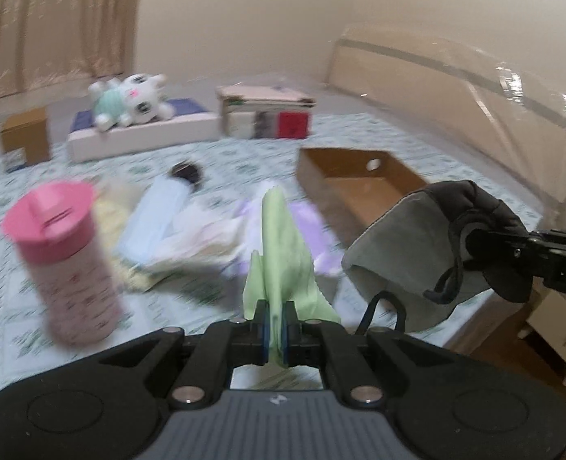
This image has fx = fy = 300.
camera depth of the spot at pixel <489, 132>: 1085mm.
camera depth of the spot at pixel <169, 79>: 1320mm.
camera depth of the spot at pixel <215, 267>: 284mm.
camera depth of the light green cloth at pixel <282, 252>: 167mm.
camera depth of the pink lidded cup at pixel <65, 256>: 192mm.
